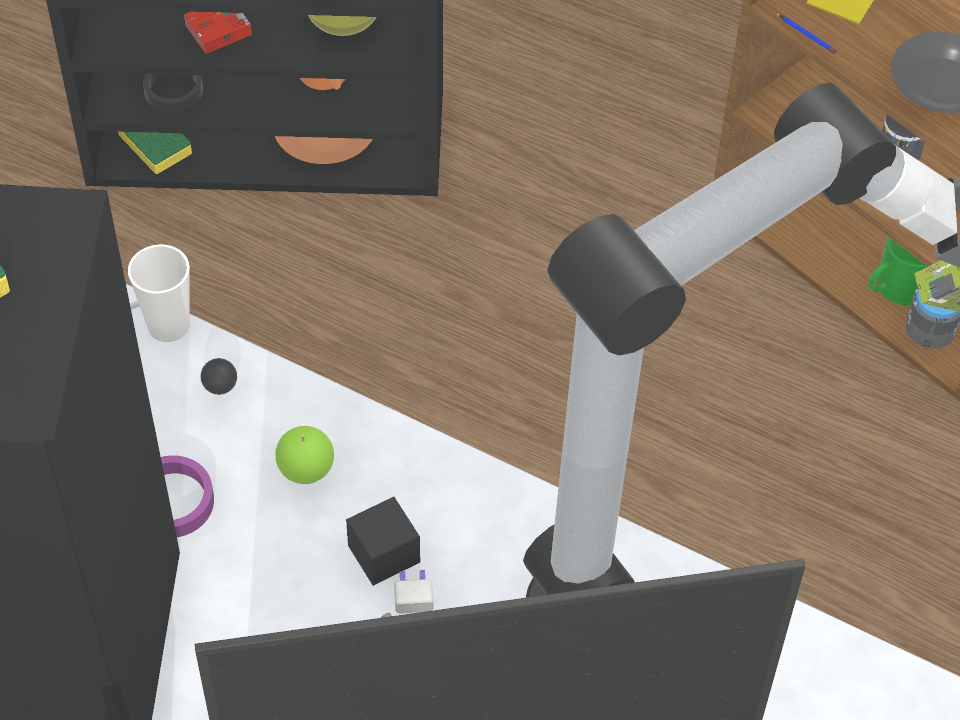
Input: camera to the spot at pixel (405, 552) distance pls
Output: 2.38 m
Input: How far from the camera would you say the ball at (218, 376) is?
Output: 2.51 m
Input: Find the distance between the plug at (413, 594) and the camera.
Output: 2.37 m
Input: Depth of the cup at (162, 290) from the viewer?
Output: 2.58 m
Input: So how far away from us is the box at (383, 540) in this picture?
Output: 2.37 m
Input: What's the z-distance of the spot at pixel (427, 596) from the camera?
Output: 2.37 m
